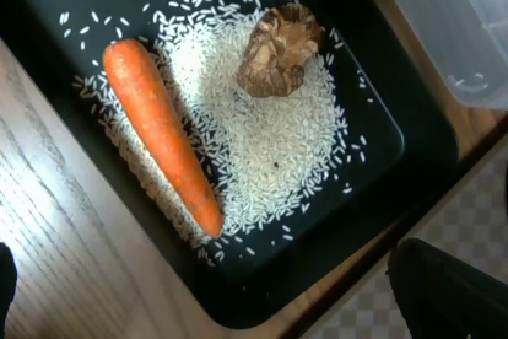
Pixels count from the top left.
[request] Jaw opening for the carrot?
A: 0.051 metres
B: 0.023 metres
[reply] B
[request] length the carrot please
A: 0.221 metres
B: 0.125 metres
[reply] B
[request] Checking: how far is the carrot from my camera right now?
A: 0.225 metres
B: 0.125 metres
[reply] A
